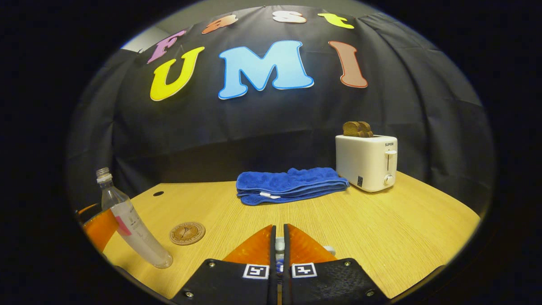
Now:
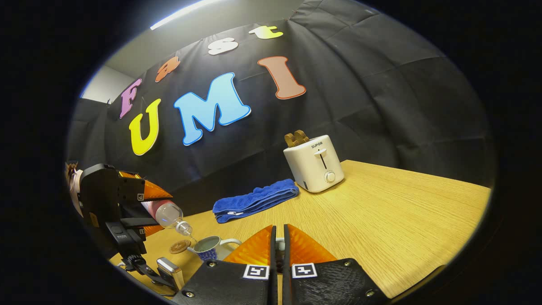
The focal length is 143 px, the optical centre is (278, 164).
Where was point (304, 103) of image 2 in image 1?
[363, 97]
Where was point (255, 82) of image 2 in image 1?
[322, 59]
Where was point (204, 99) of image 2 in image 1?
[261, 56]
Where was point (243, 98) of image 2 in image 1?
[307, 68]
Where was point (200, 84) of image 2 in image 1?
[257, 42]
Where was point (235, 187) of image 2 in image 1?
[264, 162]
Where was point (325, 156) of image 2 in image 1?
[391, 158]
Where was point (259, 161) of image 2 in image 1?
[304, 140]
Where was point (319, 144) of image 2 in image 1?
[391, 144]
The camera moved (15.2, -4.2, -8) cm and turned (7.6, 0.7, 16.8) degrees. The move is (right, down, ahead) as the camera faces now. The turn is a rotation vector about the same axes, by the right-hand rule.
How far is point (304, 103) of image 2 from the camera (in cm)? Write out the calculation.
Same point in image 1: (363, 97)
Lens distortion: too large to triangulate
Estimated depth ≈ 63.6 cm
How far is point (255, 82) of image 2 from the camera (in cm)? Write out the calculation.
Same point in image 1: (322, 59)
Lens distortion: too large to triangulate
Estimated depth ≈ 60.3 cm
